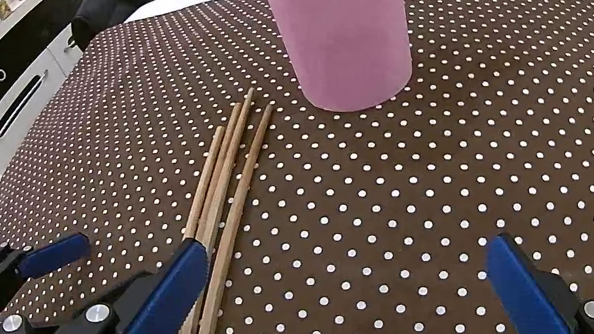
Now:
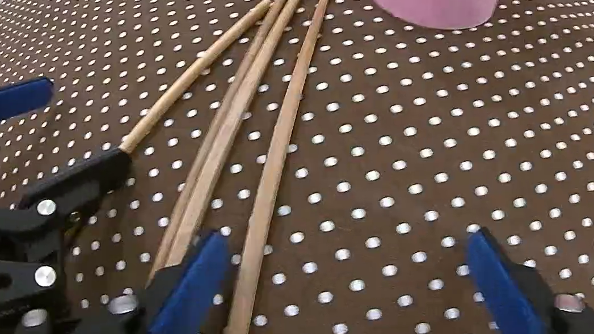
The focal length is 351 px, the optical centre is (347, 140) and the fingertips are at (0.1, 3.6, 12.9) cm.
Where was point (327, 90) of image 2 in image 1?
[276, 193]
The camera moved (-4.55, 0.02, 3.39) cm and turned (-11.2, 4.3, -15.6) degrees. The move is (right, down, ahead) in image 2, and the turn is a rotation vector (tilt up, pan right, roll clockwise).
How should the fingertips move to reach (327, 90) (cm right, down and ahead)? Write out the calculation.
Match in image 1: (276, 193)
Lens distortion: small
Corrected for the turn = (276, 193) rotated by (11.2, -4.3, 15.6) degrees = (246, 100)
Parallax in x = 246 - 327 = -81 px
Pixels from centre = 246 - 347 = -101 px
Depth = (focal length · move right - pixels from centre · move ahead) / parallax = (351 · (-4.55) - (-101) · 3.39) / (-81) = (-1597.05 - (-342.39)) / (-81) = -1254.66 / (-81) = 15.5 cm
Right of the camera = (x - centre x) · depth / focal length = (327 - 347) · 15.5 / 351 = -0.9 cm
Down from the camera = (y - centre y) · depth / focal length = (90 - 140) · 15.5 / 351 = -2.2 cm
From the fingertips = (right, down, depth) - fingertips = (-0.9, -2.2, 15.5) - (0.1, 3.6, 12.9) = (-1.0, -5.8, 2.6) cm
Between the fingers? no
